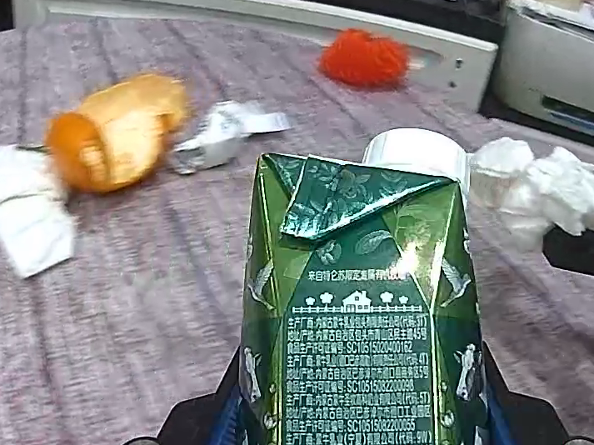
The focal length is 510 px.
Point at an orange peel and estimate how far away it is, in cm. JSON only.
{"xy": [116, 142], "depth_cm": 26.4}
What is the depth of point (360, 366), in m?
0.090
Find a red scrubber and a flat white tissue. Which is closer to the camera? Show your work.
Red scrubber: at (366, 57), depth ≈ 43.1 cm
Flat white tissue: at (26, 208), depth ≈ 22.6 cm
Comparison: 22.6 < 43.1
Answer: flat white tissue
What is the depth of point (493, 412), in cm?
9.2
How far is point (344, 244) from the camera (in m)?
0.100
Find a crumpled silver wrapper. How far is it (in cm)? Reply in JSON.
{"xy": [224, 136], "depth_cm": 30.0}
